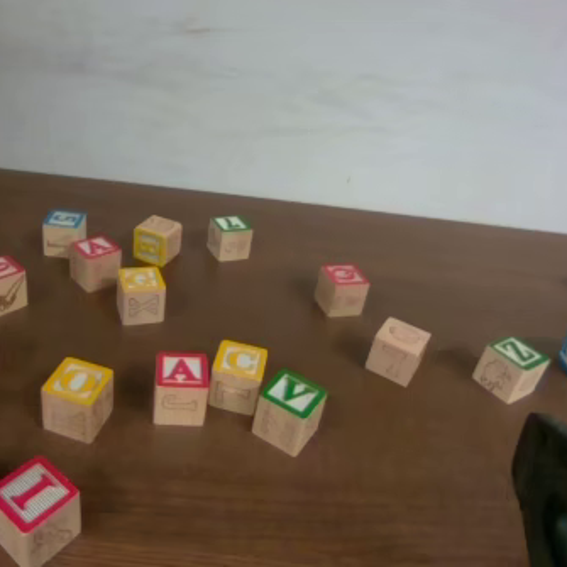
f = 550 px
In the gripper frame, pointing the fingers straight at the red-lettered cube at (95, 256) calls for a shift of 8.7 centimetres left and 10.7 centimetres down.
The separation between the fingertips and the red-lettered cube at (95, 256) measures 33.7 centimetres.
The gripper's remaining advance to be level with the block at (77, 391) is 16.4 centimetres.
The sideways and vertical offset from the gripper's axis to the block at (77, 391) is 7.1 centimetres left and 12.0 centimetres down.
